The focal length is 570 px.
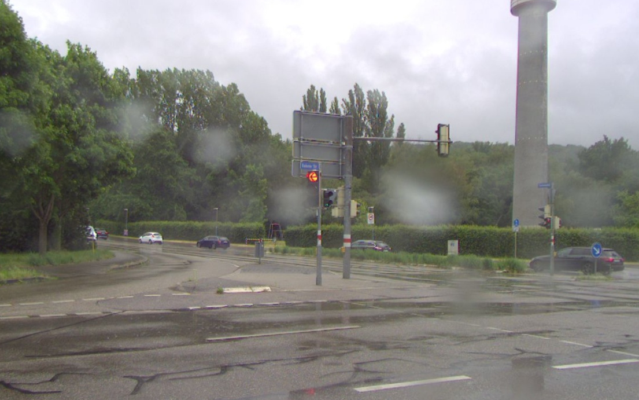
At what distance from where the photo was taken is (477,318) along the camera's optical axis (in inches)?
428

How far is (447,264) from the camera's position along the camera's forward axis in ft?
110

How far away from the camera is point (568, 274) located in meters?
28.4

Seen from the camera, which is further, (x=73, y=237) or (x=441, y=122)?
(x=73, y=237)

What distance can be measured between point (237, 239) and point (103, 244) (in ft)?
110

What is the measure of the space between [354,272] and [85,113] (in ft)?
52.1

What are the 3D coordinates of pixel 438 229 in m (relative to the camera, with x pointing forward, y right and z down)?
(54.28, 10.65, 2.65)

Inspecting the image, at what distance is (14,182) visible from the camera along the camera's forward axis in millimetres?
26402

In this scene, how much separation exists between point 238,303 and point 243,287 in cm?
292

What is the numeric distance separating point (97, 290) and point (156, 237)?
58.2m

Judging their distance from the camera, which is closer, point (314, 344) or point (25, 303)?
point (25, 303)

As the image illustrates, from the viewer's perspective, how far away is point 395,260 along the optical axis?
38358mm

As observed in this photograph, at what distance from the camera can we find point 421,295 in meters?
15.3

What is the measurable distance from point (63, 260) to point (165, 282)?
11.9 m

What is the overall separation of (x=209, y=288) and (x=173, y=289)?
996 millimetres

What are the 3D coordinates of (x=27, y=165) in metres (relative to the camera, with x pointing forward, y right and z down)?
(25.40, -13.81, -1.62)

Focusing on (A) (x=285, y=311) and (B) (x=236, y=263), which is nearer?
(A) (x=285, y=311)

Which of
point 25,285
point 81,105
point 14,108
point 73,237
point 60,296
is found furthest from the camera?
point 73,237

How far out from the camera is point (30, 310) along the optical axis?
1027cm

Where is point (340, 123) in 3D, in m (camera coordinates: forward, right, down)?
(22.56, 0.75, -2.83)

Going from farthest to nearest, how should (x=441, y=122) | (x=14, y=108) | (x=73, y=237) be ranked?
(x=73, y=237), (x=441, y=122), (x=14, y=108)

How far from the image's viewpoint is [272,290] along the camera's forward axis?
1484 cm

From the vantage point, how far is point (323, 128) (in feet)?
73.3
